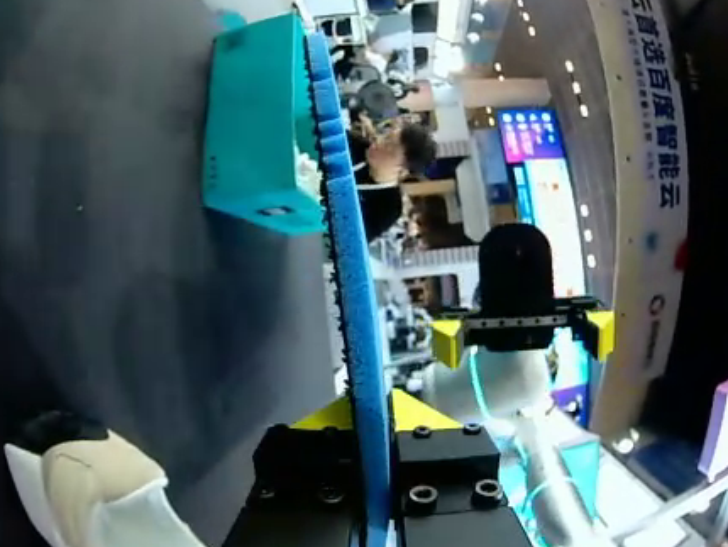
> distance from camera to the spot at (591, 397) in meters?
4.983 m
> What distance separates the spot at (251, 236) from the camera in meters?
0.605 m
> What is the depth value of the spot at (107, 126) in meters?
0.260 m
